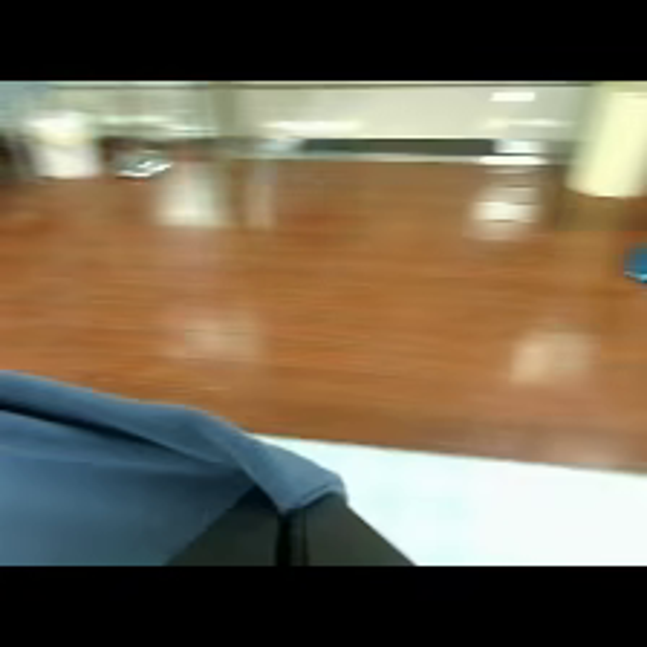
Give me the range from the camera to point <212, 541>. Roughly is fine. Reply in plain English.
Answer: Seen from the camera, point <212, 541> lies at a depth of 6 inches.
